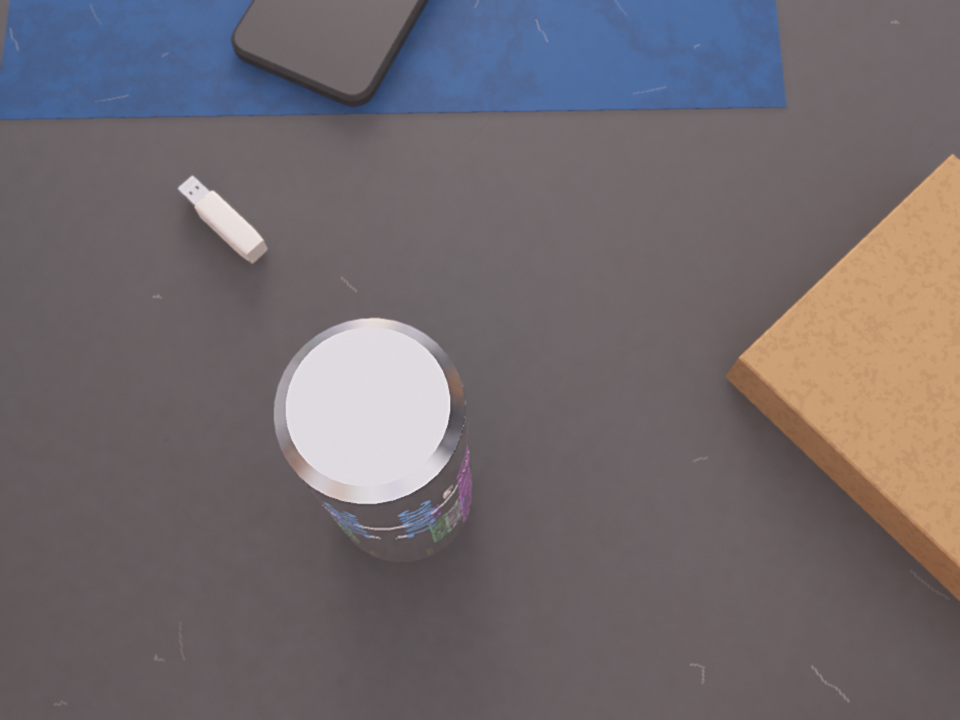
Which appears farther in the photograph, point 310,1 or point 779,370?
point 310,1

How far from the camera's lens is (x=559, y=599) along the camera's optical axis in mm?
424

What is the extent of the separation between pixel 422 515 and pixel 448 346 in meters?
0.124

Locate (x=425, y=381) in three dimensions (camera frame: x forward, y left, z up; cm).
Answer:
(31.0, 1.5, -0.6)

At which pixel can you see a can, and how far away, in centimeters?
(379, 436), 30.5 centimeters

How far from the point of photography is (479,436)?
1.452 feet

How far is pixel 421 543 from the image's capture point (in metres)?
0.388

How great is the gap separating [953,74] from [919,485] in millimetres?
193

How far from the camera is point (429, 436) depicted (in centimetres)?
30.5

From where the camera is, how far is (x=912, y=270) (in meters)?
0.432

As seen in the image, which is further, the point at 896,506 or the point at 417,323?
the point at 417,323

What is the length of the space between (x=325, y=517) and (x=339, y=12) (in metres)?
0.219

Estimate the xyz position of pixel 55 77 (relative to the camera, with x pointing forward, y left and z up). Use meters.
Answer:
(0.492, 0.185, 0.123)

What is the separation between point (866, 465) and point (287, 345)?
0.745 ft

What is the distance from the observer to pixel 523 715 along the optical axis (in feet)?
1.350

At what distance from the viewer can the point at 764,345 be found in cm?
42.4

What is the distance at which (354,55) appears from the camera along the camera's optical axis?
48.4cm

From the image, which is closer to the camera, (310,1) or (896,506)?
(896,506)
